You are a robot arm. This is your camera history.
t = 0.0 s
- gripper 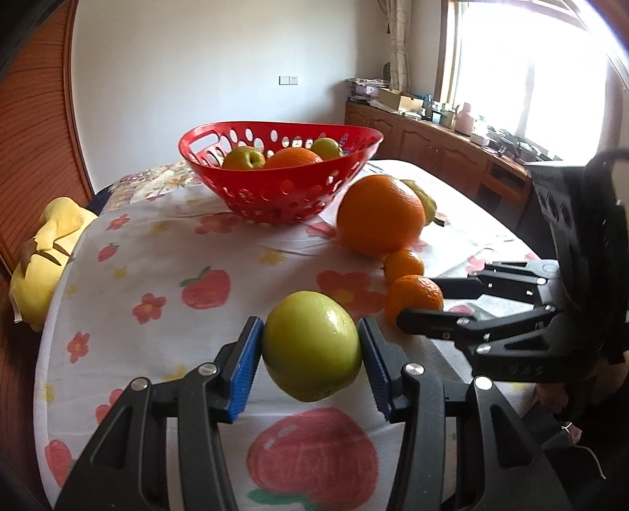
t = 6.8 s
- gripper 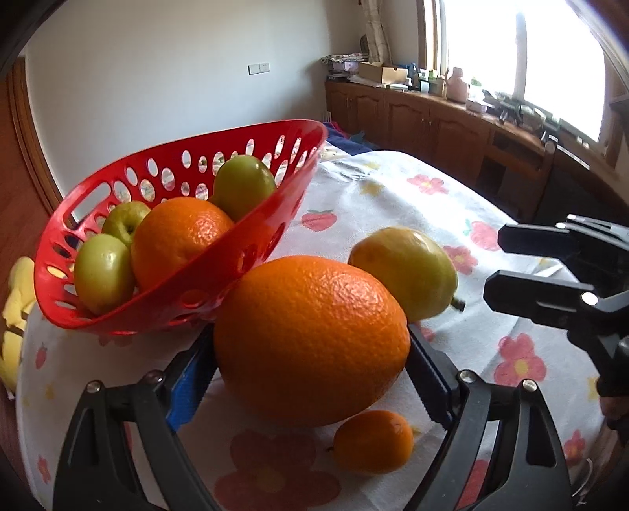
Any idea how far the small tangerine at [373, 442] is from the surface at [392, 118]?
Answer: 169 cm
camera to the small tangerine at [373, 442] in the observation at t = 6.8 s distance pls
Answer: 8 cm
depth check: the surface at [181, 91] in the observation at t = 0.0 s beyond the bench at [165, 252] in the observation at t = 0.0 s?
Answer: yes
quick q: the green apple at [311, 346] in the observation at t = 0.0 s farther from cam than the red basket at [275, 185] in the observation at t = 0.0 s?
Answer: no
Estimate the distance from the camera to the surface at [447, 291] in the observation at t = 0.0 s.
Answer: 17 cm
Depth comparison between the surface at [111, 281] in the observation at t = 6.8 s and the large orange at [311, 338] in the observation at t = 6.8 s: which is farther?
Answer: the surface at [111, 281] in the observation at t = 6.8 s
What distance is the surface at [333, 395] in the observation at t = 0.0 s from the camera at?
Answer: 14 cm
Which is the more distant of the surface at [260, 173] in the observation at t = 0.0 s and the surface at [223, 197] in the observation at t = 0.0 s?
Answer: the surface at [223, 197] in the observation at t = 0.0 s
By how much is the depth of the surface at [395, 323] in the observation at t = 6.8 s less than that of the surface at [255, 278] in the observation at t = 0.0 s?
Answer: 13 cm
